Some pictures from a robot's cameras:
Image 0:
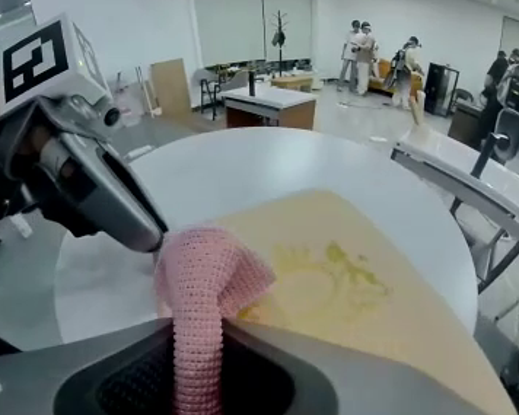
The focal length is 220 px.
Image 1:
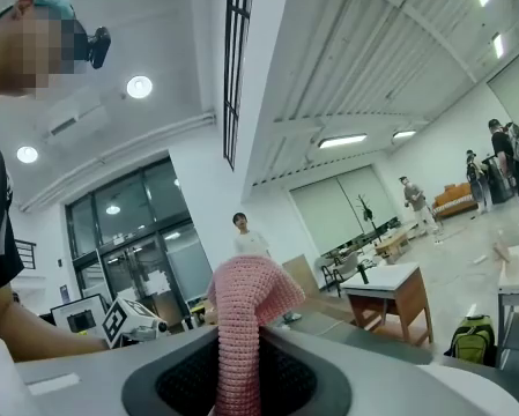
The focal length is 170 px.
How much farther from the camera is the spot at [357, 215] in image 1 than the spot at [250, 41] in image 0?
77.5cm
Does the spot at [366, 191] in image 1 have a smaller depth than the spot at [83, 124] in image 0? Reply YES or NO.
NO
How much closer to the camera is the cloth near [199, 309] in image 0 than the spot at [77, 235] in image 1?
303.5cm
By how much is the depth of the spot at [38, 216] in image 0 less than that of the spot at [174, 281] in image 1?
219.7cm
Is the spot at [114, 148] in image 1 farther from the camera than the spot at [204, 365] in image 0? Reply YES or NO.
YES
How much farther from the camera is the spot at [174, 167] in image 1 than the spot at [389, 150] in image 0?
155.3cm
